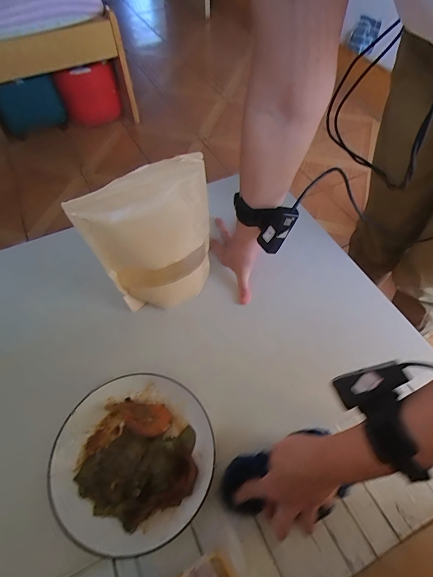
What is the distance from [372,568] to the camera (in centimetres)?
37.7

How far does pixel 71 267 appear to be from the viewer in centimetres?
71.5

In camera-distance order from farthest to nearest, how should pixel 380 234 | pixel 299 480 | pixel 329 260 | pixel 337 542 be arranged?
pixel 380 234, pixel 329 260, pixel 337 542, pixel 299 480

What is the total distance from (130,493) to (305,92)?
0.491 m

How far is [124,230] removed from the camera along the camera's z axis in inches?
16.96

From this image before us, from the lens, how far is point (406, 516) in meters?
0.416

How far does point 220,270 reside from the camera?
24.58 inches

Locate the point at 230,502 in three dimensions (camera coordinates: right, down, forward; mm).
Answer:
(18, 264, 404)

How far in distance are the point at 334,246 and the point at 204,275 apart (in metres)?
0.244

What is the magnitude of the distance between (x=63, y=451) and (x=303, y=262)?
47.9 cm

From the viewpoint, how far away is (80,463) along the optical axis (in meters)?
0.428

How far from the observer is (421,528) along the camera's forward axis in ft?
1.330

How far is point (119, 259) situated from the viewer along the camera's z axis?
18.27 inches

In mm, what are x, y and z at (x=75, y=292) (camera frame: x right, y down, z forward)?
(-322, 8, 751)

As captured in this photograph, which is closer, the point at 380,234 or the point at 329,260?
the point at 329,260

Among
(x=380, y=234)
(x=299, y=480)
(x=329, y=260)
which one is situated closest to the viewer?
(x=299, y=480)

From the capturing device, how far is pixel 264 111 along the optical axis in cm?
35.5

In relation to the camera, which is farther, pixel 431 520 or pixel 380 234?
pixel 380 234

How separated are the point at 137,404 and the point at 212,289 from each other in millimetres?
253

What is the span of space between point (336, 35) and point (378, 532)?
55.4 cm

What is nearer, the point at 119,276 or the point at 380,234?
the point at 119,276

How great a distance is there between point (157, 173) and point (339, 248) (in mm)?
363

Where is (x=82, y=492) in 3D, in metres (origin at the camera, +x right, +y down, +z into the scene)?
(-0.169, 0.256, 0.411)
